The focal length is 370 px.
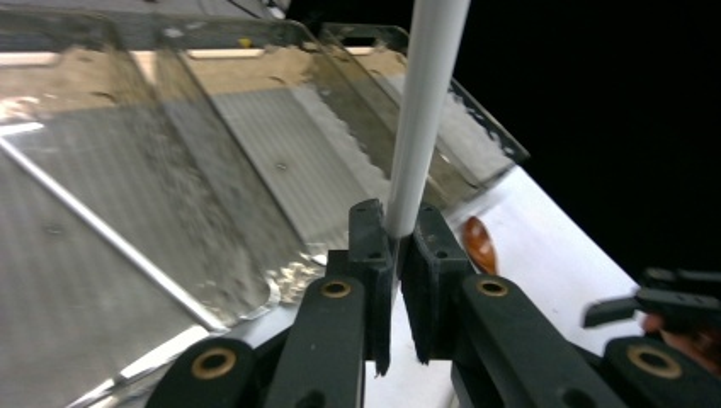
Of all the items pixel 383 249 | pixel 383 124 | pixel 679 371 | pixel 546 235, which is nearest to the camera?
pixel 679 371

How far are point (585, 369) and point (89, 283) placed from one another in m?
0.275

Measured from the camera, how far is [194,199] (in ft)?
0.831

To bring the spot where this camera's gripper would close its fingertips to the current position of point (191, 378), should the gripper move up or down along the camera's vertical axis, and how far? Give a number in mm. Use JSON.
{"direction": "down", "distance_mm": 19}

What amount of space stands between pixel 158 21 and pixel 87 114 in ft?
0.322

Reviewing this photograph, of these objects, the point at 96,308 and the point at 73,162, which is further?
the point at 73,162

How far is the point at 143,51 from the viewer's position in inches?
12.38

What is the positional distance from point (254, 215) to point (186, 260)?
6.0cm

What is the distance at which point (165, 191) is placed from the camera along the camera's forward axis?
0.942 ft

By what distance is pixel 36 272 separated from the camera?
22.4 cm

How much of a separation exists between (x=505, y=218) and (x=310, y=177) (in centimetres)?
27.6

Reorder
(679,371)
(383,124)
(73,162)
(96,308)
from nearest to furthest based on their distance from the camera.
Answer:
(679,371) < (96,308) < (73,162) < (383,124)

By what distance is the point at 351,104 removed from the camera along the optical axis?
0.382m

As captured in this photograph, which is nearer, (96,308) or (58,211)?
(96,308)

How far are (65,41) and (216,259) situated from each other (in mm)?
203

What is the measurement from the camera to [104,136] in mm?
299

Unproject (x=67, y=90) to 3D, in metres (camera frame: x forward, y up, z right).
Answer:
(0.302, 0.093, -0.241)

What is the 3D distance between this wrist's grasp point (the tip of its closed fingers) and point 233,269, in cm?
15.7

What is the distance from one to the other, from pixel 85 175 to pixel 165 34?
0.128 metres

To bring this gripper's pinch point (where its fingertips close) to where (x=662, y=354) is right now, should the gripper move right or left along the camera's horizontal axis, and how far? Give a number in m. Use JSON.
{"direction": "right", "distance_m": 0.035}

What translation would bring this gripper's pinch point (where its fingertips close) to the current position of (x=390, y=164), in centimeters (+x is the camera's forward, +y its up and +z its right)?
(25.2, 4.6, 2.1)

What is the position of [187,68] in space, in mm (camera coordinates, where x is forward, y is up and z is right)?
(284, 105, -132)

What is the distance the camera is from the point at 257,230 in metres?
0.274

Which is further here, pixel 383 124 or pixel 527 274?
pixel 527 274

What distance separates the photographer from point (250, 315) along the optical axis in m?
0.196

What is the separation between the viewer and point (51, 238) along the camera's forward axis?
23.9cm

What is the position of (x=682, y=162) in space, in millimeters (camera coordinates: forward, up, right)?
(635, 72, 565)
